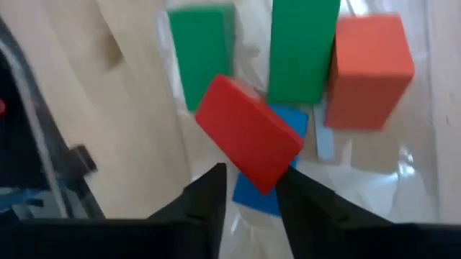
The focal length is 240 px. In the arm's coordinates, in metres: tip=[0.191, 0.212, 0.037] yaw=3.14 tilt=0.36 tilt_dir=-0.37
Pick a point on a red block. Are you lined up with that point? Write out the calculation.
Red block: pixel (248, 144)
Where the gripper would land: (255, 170)
Error right in the image ≈ -0.001 m
Error up in the image ≈ 0.016 m
Image right, in the arm's axes = (cos(yaw), sin(yaw)) = (cos(3.14), sin(3.14)) = (-1.000, 0.002)
Image up, in the arm's axes = (-sin(yaw), cos(yaw)) = (-0.002, -1.000)
Move = error right × image right + error up × image up = -0.001 × (-1.000, 0.002) + 0.016 × (-0.002, -1.000) = (0.001, -0.016) m
Target = tip + move = (0.191, 0.212) + (0.001, -0.016) = (0.192, 0.196) m
Distance to move = √(0.001² + (-0.016)²) = 0.016 m
Lined up (within 0.02 m)? 0.016 < 0.02, so yes
